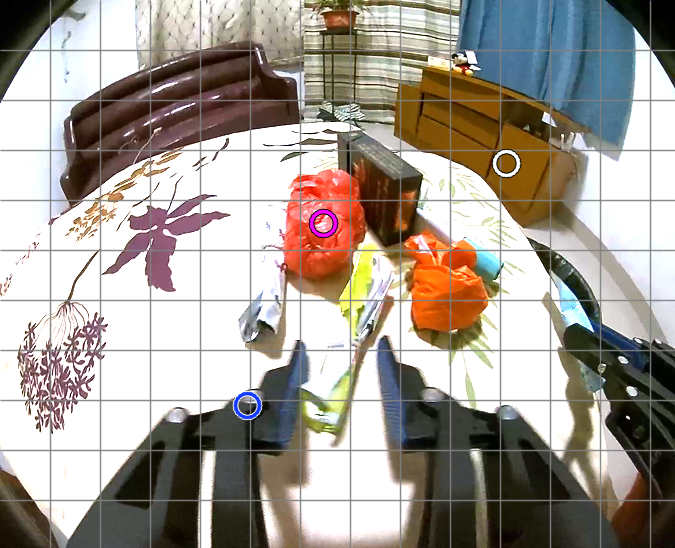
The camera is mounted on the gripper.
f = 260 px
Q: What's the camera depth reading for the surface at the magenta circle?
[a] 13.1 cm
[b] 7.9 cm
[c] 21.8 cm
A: a
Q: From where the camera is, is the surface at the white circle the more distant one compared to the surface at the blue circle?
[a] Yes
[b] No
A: a
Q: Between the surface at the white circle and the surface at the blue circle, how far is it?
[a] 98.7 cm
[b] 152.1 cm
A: b
